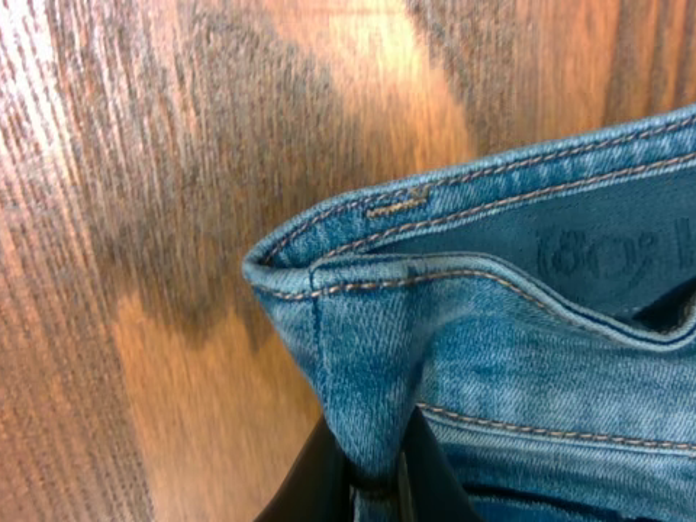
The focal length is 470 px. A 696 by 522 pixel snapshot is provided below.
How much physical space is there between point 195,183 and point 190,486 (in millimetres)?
66

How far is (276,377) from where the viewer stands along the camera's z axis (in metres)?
0.099

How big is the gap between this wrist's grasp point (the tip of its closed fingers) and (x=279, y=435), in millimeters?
21

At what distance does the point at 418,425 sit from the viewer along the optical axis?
3.18 inches

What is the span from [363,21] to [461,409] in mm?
76

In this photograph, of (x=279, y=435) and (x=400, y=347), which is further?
(x=279, y=435)

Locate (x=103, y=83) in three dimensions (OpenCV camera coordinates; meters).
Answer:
(-0.043, -0.031, 0.086)

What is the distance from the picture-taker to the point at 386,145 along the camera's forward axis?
8.9 cm

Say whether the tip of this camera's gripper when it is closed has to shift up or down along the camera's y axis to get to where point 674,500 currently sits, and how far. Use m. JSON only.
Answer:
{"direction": "down", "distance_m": 0.019}

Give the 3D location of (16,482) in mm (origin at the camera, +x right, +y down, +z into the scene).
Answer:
(-70, 47, 103)

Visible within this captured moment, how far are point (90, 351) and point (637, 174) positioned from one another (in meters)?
0.112

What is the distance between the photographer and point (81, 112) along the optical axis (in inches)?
3.40

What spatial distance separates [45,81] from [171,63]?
0.022m

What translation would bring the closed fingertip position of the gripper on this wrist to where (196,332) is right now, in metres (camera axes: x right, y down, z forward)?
(-0.035, -0.020, 0.001)

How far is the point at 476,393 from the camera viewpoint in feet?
0.304

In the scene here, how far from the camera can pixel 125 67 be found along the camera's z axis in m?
0.085

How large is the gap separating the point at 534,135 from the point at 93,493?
0.391ft

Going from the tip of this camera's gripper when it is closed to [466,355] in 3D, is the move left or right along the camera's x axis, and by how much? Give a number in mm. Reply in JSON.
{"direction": "right", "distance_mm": 18}

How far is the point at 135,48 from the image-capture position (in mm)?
84

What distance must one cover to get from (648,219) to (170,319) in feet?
0.313

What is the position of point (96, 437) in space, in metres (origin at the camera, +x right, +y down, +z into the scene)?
(-0.053, 0.037, 0.101)

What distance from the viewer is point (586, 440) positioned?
95 millimetres

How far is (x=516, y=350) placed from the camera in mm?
91
